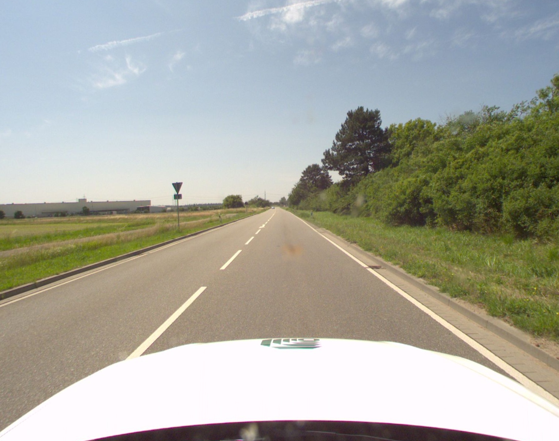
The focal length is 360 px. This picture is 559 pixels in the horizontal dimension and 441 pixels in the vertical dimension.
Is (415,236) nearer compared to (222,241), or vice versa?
(415,236)

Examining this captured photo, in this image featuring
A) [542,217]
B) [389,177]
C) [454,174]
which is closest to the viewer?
[542,217]

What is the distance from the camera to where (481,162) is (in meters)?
14.7

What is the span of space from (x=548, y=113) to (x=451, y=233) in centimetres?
983

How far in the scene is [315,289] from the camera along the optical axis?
21.9 feet

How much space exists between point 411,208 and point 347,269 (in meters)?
11.2

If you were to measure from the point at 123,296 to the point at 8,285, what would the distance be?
3.26 meters

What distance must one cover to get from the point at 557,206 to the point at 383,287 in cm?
707

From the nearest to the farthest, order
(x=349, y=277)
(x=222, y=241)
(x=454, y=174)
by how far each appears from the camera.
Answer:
(x=349, y=277) → (x=454, y=174) → (x=222, y=241)

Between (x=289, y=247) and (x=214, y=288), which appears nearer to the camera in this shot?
(x=214, y=288)

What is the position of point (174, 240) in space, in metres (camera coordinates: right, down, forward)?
(-5.43, 0.99, 18.87)

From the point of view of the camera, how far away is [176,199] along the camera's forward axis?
23.5 metres

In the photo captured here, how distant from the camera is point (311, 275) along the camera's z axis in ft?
26.3

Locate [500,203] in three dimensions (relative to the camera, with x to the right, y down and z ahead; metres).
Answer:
(7.66, -0.60, 12.32)

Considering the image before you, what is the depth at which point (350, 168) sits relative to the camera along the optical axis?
135 ft

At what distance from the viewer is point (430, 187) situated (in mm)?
17595

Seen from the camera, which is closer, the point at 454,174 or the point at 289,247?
the point at 289,247

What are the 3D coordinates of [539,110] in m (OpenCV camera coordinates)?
(13.87, -5.81, 18.69)

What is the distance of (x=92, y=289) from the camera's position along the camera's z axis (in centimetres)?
791

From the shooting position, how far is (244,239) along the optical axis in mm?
17711

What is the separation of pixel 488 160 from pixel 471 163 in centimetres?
103

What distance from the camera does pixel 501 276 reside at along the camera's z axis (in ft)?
20.9

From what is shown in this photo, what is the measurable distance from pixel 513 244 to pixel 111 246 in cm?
1515
